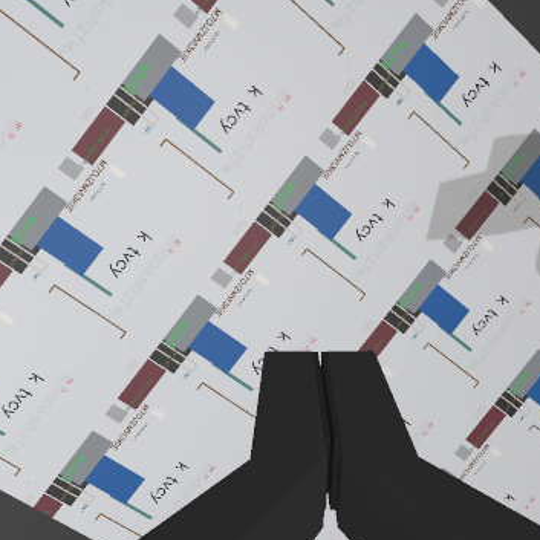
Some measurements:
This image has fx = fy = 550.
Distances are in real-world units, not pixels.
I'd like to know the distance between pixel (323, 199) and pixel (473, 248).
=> Looks like 5.4 centimetres.
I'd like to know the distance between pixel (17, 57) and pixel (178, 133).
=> Looks like 4.7 centimetres.
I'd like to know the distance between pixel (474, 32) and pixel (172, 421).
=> Looks like 15.4 centimetres.
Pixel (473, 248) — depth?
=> Maybe 18.0 centimetres.
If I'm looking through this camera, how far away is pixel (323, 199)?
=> Roughly 16.9 centimetres.
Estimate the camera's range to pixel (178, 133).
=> That's 15.9 centimetres.
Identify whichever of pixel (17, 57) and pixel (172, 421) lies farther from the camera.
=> Pixel (172, 421) is the farther one.
